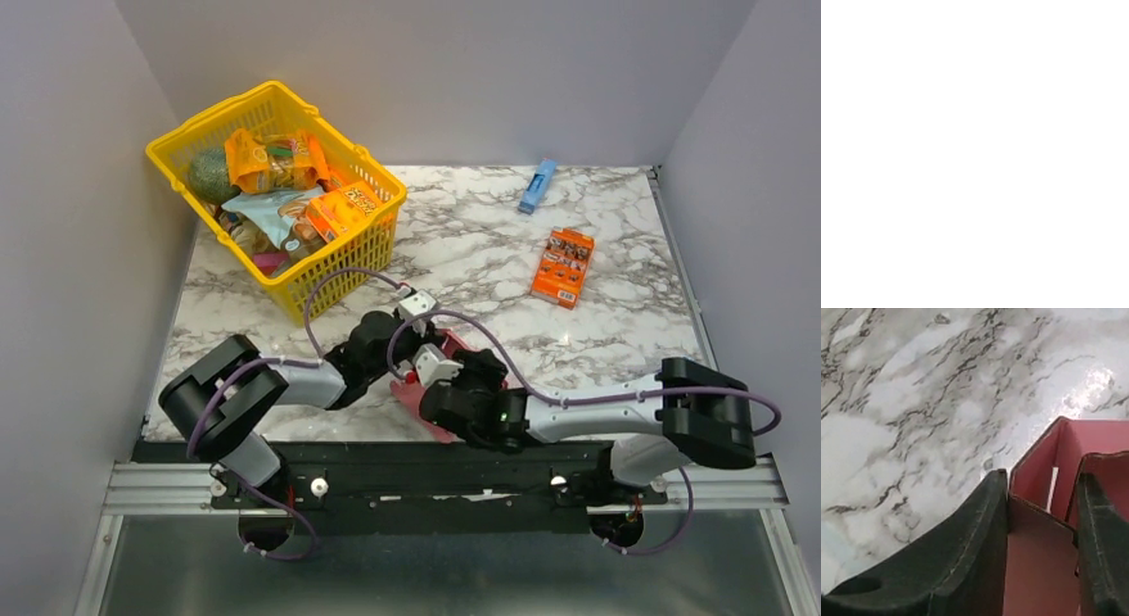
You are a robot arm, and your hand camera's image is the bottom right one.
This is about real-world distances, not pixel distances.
Going straight from pixel [859, 404] to pixel [936, 435] covers 3.3 cm.
Pixel [936, 435] lies at roughly 22.2 cm from the camera.
Pixel [844, 539] appears at a camera distance of 20.9 cm.
The camera sees pixel [824, 549] at a depth of 20.8 cm.
Weighing pixel [859, 404] against pixel [1107, 434] for camera distance, the nearer is pixel [1107, 434].
The estimated distance from pixel [844, 539] to pixel [1107, 434] is 11.3 cm.
As far as I can tell, pixel [941, 394] is 22.7 cm from the camera.
In this image, the depth of pixel [933, 320] is roughly 23.8 cm.
